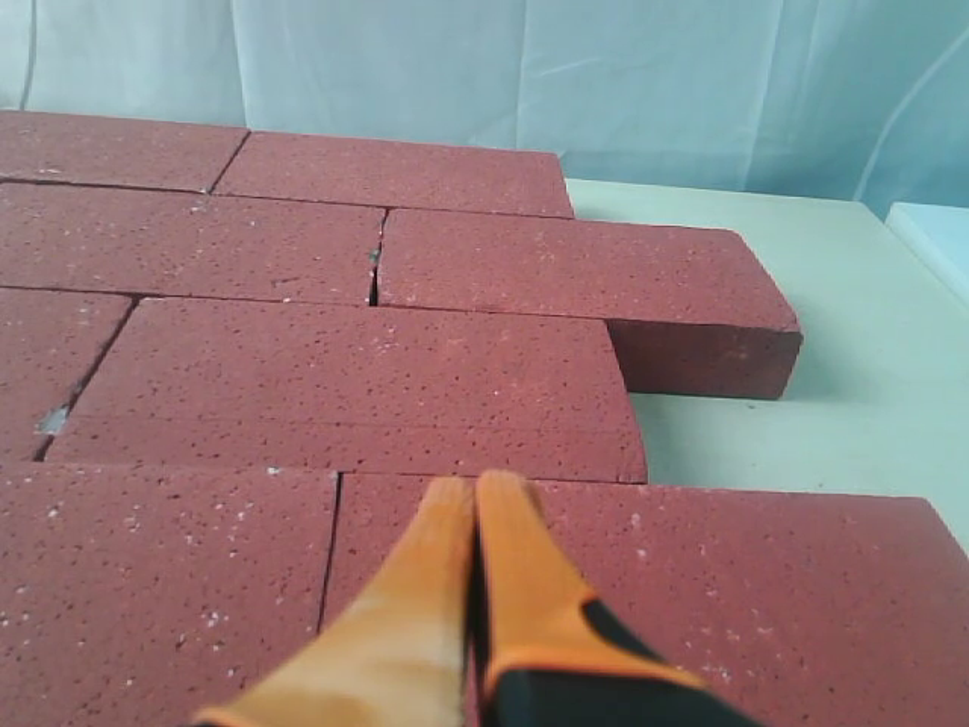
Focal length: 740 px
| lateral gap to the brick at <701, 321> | Right: 12 centimetres |
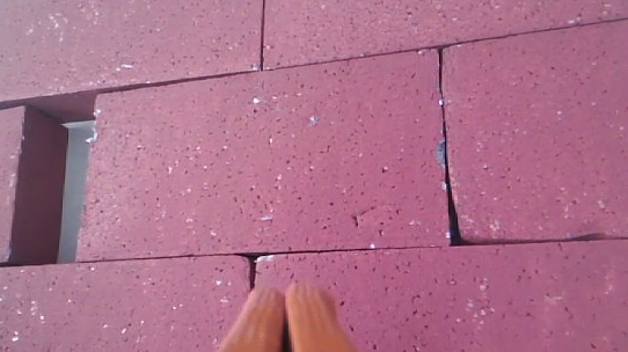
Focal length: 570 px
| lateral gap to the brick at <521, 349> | Right: 11 centimetres |
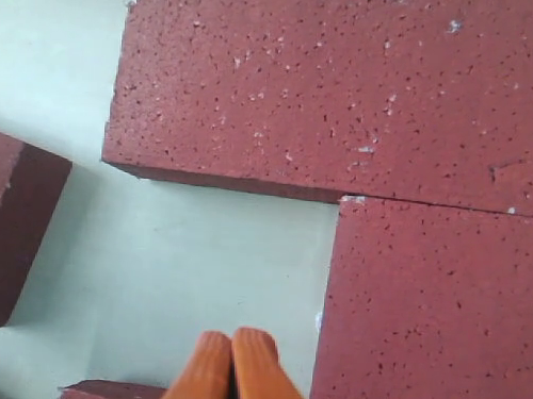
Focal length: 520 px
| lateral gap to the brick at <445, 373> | Right: 9 centimetres |
